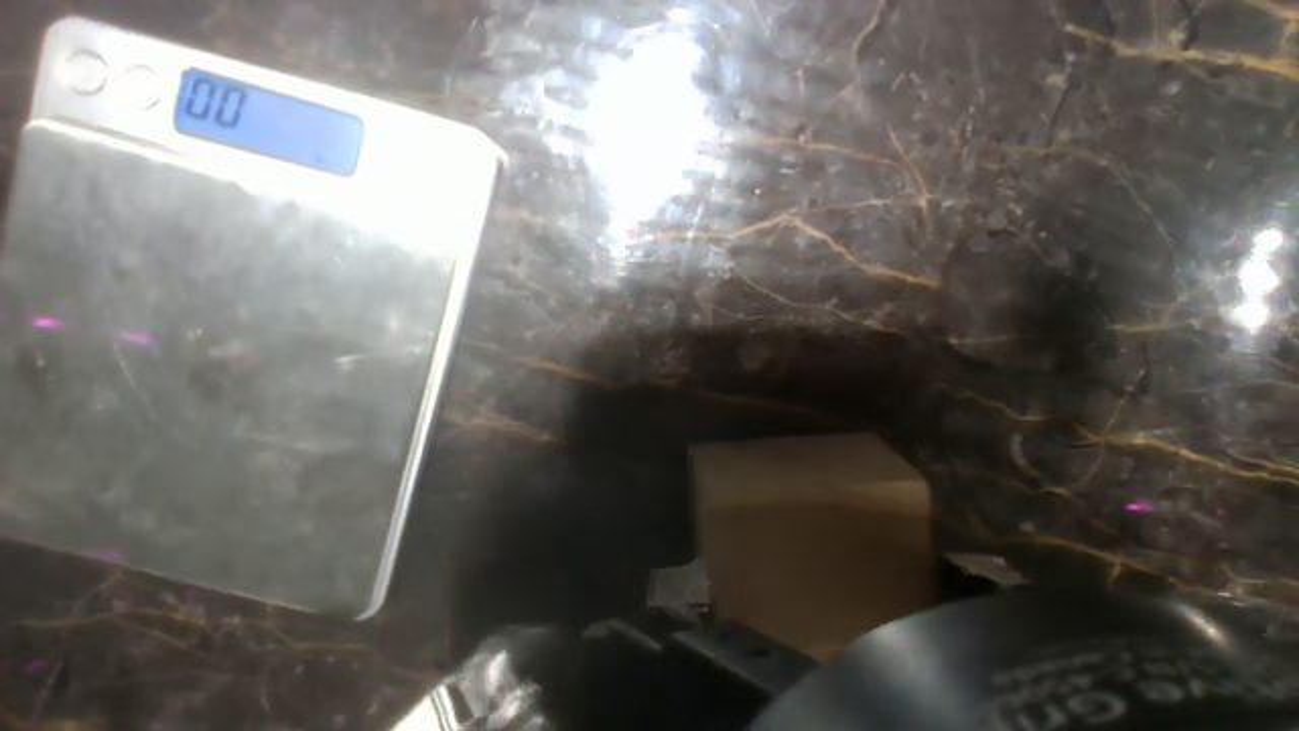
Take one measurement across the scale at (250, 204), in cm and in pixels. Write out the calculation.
True size ~ 12.4 cm
Opposite edges: (150, 571), (279, 74)
Size in the image = sqrt((279 - 150)**2 + (571 - 74)**2) = 513 px
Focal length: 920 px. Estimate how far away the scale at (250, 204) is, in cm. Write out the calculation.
Depth = focal length * true size / size in the image = 920 * 12.4 / 513 = 22.2 cm
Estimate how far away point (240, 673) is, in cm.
24.5
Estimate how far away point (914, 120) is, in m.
0.231
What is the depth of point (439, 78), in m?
0.225
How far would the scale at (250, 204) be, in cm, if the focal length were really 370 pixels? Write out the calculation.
Depth = focal length * true size / size in the image = 370 * 12.4 / 513 = 8.9 cm
